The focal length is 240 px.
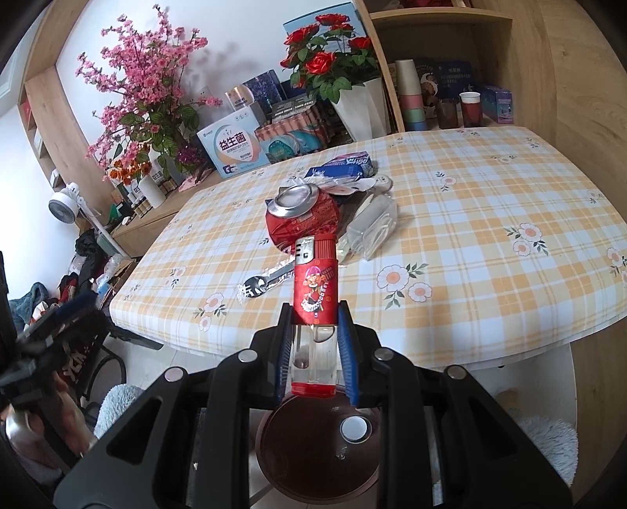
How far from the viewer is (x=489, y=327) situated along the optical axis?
0.18 m

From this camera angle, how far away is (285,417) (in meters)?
0.43

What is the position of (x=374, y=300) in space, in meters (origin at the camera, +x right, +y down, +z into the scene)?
(0.068, 0.056, 0.264)

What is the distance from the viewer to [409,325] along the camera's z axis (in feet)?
0.74

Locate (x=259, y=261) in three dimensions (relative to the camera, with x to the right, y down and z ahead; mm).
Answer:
(-89, 18, 388)

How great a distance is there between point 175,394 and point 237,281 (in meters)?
0.33

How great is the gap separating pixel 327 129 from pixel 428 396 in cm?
80.9

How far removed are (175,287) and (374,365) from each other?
1.530 feet

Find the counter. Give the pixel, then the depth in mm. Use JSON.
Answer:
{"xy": [490, 234], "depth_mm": 259}

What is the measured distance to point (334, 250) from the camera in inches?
4.89

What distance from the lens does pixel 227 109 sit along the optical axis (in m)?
0.98

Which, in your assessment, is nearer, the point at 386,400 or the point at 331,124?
the point at 386,400

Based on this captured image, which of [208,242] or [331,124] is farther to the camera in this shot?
[331,124]

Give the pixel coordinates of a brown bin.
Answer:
(317,461)

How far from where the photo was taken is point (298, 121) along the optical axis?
63.5 cm

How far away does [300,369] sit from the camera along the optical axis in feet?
0.35

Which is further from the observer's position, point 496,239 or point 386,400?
point 496,239

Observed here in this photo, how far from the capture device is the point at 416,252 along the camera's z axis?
0.29 m

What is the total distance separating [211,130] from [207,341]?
0.79 m
